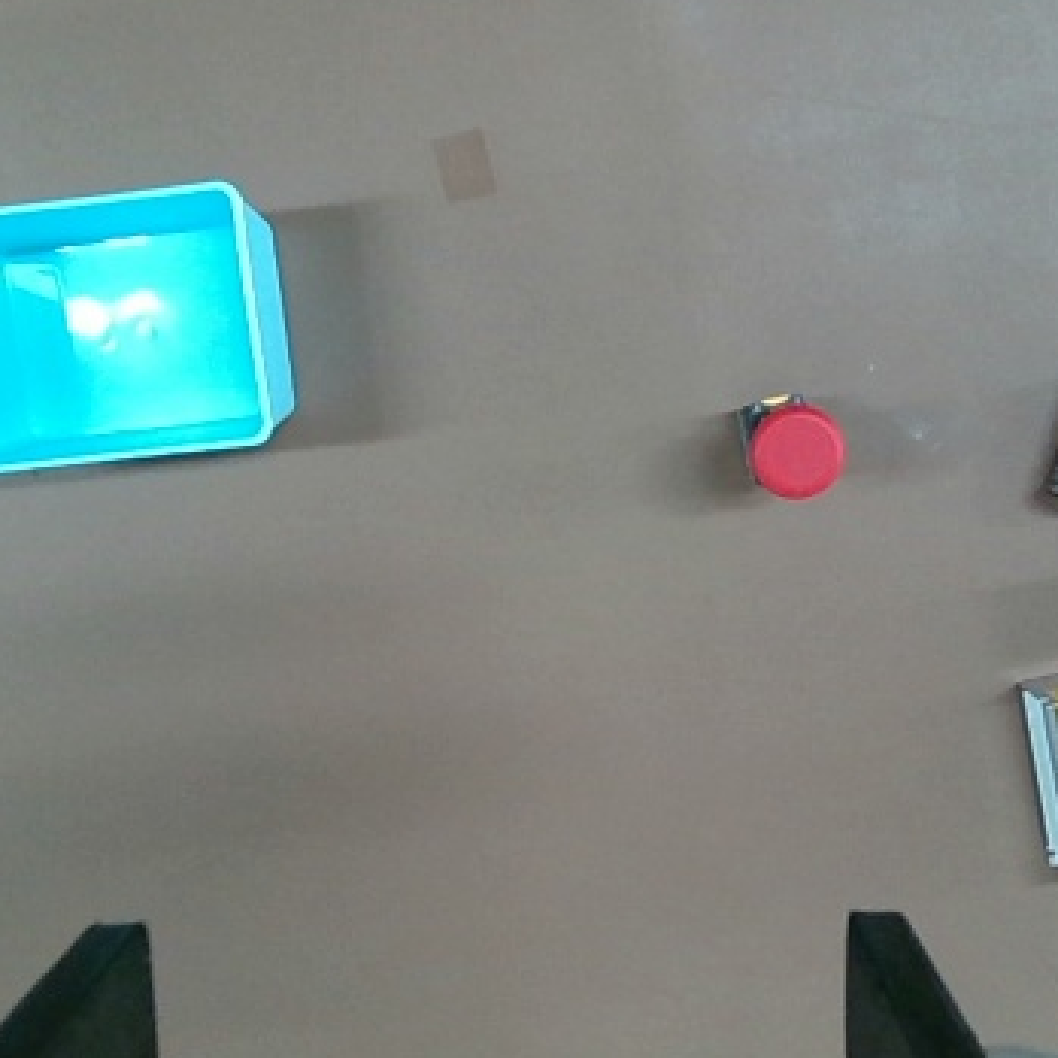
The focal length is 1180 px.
<question>The button: how wide?</question>
<answer>About 4.3 centimeters.</answer>
<question>Can you estimate how far the button located at (792,450) is from the box located at (95,322)?</question>
<answer>About 33.0 centimeters.</answer>
<question>How far back from the lens is the box?</question>
<answer>About 55.4 centimeters.</answer>
<question>So how far away from us is the button in this picture?</question>
<answer>About 48.2 centimeters.</answer>
